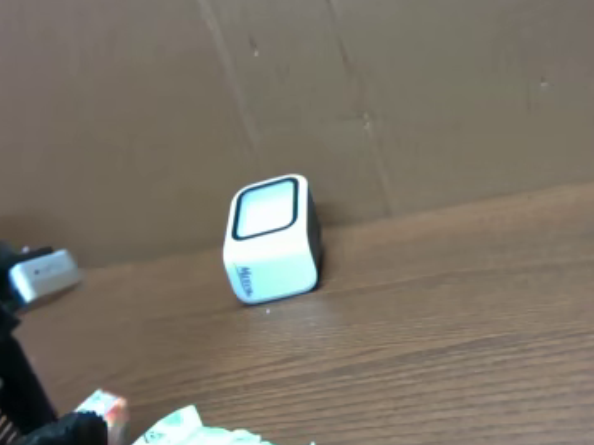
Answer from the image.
Q1. Between point 229,157 and point 412,7, how far is it?
(A) 0.076 m
(B) 0.284 m
(C) 0.183 m
(D) 0.118 m
A1. B

Q2. Guess how far point 237,344 is from the lens.
(A) 0.726 m
(B) 0.497 m
A2. B

Q3. Does point 118,361 fall at a range of less than 0.22 m from the camera?
(A) No
(B) Yes
A3. A

Q4. Which would the camera see as farther away: point 123,232 or point 412,7?
(A) point 412,7
(B) point 123,232
A4. B

Q5. How much farther from the camera is point 30,174 than point 229,157?
(A) 0.179 m
(B) 0.081 m
(C) 0.121 m
A5. C

Q6. If I drew a straight line from point 237,344 to point 123,232, how long would it be?
(A) 1.707 m
(B) 0.373 m
(C) 0.798 m
(D) 3.652 m
A6. B

Q7. Report the depth value at point 570,60.
(A) 1.032 m
(B) 0.506 m
(C) 2.103 m
(D) 4.284 m
A7. B

Q8. I want to know how far point 570,60 is from point 118,361.
(A) 0.336 m
(B) 0.535 m
(C) 0.211 m
(D) 0.853 m
A8. B

